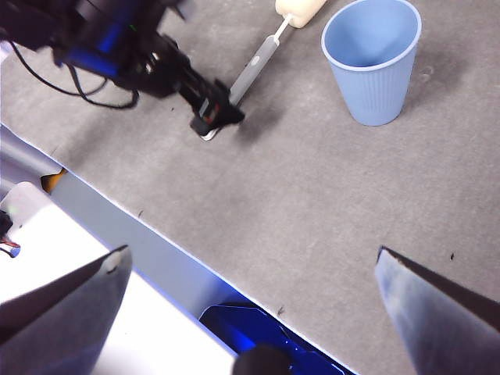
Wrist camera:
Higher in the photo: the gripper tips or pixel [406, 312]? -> the gripper tips
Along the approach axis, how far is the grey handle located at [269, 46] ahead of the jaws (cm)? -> 38 centimeters
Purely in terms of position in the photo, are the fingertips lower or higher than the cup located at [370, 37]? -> lower
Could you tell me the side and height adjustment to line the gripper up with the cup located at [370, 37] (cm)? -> 11 centimeters to the right / 8 centimeters up
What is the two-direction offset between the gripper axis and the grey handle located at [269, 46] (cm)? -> 2 centimeters to the right / 8 centimeters up
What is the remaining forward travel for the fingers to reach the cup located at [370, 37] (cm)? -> 26 centimeters
